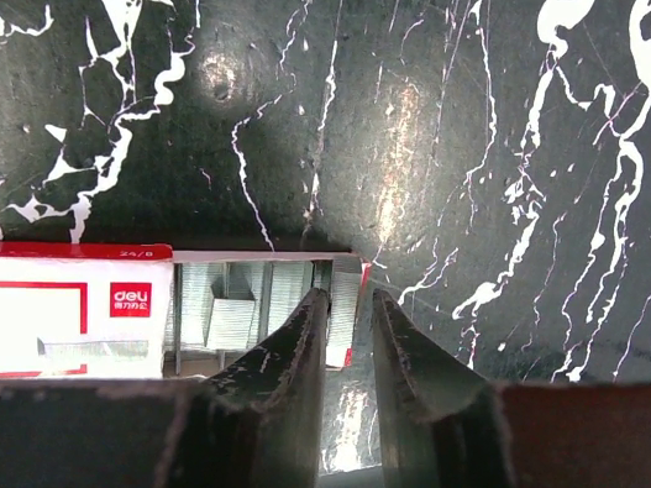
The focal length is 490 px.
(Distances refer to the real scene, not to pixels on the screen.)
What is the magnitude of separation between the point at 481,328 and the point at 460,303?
0.058ft

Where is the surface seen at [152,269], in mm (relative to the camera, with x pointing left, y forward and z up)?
(45, 130, -7)

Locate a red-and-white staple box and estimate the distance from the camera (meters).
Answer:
(57, 311), 0.126 meters

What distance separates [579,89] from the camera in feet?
0.54

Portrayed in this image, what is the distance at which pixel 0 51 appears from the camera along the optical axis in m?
0.11

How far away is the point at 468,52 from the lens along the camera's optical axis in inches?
5.81

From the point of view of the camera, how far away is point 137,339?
135 millimetres

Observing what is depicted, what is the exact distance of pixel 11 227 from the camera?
12.6 cm

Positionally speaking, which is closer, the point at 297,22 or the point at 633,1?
the point at 297,22

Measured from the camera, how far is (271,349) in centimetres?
9.8

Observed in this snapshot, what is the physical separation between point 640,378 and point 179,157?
9.89 inches

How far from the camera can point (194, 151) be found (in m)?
0.13

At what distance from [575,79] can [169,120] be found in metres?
0.14

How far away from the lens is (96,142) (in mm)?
125

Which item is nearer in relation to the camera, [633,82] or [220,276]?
[220,276]

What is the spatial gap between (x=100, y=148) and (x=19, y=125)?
0.058 ft

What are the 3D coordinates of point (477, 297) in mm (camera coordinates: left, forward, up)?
(-59, 185, -21)

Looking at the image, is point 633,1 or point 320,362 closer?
point 320,362
